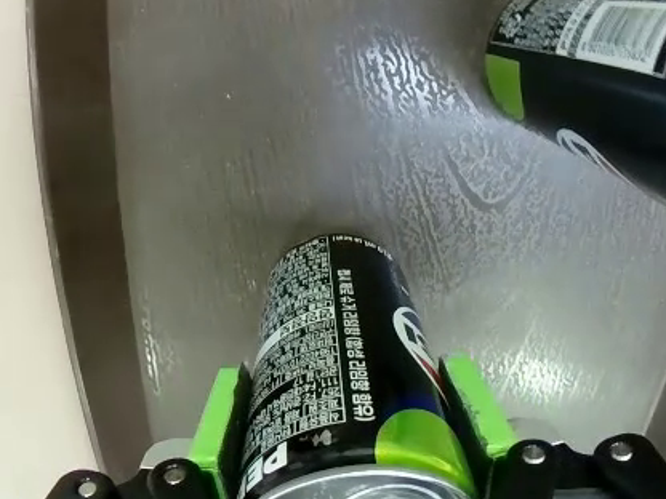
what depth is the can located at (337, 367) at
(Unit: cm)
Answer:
around 12.4 cm
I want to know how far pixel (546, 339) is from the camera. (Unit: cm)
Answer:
around 23.9 cm
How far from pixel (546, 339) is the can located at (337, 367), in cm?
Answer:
around 14.8 cm
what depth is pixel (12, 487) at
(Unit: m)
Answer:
around 0.261 m
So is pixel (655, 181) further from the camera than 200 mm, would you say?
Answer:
no
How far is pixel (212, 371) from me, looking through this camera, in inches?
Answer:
around 9.1 in
